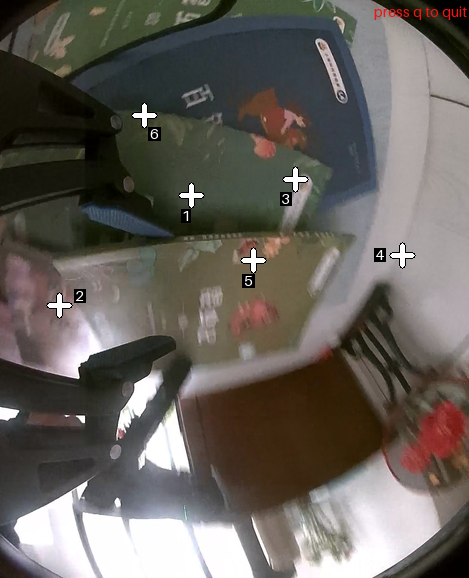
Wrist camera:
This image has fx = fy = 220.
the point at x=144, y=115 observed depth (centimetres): 8.4
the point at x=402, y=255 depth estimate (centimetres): 25.0
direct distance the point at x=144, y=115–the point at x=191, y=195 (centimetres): 5.7
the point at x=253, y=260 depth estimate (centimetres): 15.4
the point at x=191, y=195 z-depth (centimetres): 12.3
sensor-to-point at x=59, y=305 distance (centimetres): 13.5
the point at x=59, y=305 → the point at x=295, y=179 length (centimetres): 19.7
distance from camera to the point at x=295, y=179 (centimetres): 13.2
